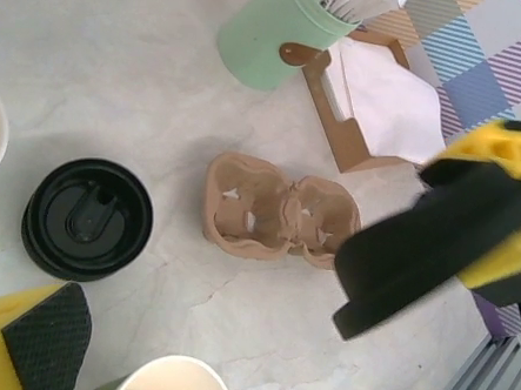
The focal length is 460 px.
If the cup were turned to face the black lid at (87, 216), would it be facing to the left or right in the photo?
left

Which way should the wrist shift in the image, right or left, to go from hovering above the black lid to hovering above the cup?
right

